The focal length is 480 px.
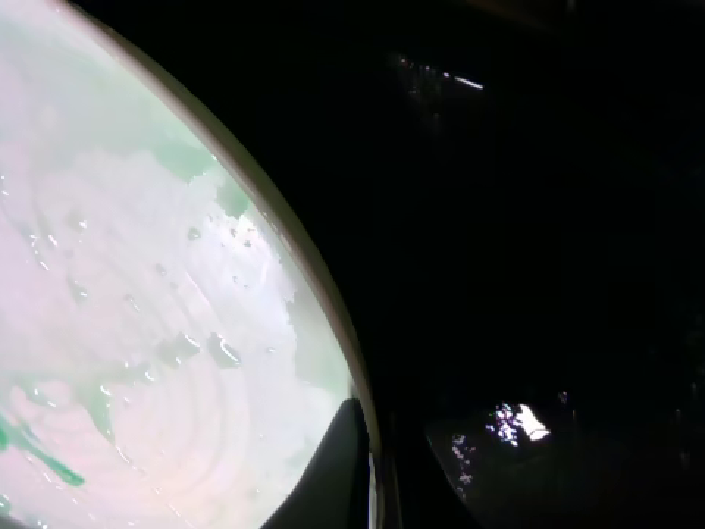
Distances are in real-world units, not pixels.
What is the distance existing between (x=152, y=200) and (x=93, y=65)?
2.6cm

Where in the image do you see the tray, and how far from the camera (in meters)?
(608, 221), 0.072 meters

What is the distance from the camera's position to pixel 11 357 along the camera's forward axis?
0.132 meters

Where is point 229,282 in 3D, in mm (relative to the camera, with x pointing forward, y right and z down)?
(99, -25, 4)

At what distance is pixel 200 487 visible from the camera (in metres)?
0.128

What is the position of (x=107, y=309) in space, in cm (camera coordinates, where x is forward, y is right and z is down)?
(11.3, -5.7, 1.0)

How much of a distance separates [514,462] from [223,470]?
2.86 inches

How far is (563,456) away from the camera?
90 mm

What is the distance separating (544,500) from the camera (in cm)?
9.5

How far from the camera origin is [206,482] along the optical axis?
4.97 inches

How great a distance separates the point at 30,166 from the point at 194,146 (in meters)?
0.042

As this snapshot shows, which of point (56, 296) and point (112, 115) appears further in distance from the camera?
point (56, 296)

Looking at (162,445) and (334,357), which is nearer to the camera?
(334,357)

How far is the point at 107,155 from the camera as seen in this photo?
3.66 inches

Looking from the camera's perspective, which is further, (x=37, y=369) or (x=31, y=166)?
(x=37, y=369)

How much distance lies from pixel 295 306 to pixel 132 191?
0.128 ft

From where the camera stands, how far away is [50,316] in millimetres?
120

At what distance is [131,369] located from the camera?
0.120 m
